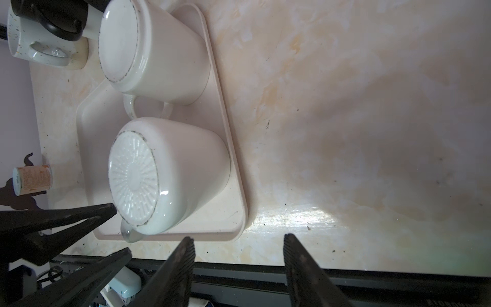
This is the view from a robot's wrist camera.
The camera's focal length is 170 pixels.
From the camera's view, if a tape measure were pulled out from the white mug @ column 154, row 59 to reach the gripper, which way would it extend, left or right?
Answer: right
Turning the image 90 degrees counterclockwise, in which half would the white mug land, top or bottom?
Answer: bottom
